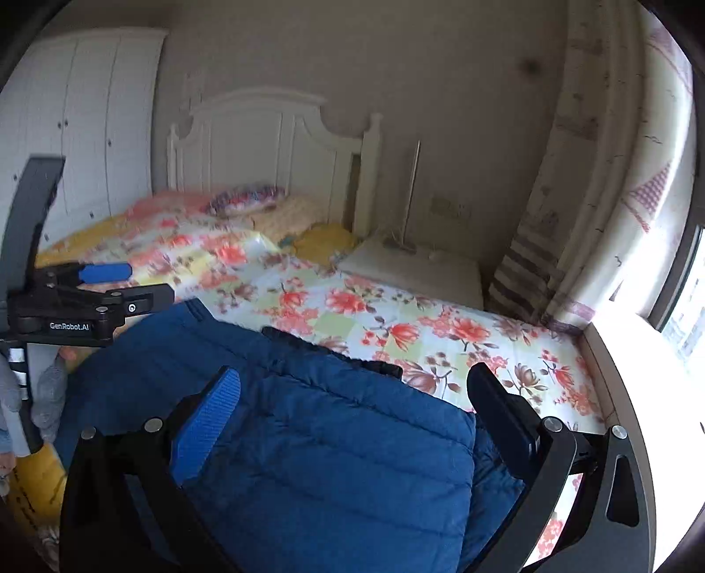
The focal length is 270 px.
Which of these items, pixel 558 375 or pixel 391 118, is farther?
pixel 391 118

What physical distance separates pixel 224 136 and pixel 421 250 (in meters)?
1.193

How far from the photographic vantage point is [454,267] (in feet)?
3.334

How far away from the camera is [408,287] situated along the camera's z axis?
2.768 feet

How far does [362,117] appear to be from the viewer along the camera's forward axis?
977mm

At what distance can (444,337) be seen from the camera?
0.420 metres

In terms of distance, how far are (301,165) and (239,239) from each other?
28.68 inches

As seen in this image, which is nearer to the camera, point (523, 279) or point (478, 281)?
point (523, 279)

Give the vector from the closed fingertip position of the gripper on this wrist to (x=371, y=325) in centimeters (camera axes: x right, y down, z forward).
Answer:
(2.5, 1.9, 29.4)

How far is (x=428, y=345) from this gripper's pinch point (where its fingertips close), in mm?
296

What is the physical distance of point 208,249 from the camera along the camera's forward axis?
0.510 m

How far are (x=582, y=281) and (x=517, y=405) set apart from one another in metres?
0.486

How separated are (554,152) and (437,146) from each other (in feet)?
1.575

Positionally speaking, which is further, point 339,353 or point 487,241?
point 487,241

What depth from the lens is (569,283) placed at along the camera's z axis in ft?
1.360

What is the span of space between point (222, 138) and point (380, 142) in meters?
0.877

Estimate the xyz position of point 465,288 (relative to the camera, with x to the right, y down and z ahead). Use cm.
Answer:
(38.6, -0.7, 89.2)

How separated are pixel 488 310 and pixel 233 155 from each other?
140.3cm

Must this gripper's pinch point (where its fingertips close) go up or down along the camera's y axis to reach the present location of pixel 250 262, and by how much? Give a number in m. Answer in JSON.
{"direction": "up", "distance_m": 0.096}

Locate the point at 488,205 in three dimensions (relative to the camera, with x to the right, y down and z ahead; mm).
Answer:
(552, -350, 986)

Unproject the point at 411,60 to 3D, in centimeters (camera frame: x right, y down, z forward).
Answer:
(23.1, -93.8, 79.1)

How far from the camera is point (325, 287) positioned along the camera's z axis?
0.497 metres

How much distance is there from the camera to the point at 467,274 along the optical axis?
3.236 ft

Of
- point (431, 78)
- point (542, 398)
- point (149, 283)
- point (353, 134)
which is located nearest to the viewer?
point (542, 398)

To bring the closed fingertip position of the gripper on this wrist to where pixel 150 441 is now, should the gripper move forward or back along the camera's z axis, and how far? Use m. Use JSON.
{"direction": "back", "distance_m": 0.077}

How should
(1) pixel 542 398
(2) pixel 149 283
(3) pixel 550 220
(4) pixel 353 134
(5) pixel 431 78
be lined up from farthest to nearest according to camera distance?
(4) pixel 353 134
(5) pixel 431 78
(3) pixel 550 220
(2) pixel 149 283
(1) pixel 542 398

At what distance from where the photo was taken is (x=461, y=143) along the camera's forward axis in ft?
2.971
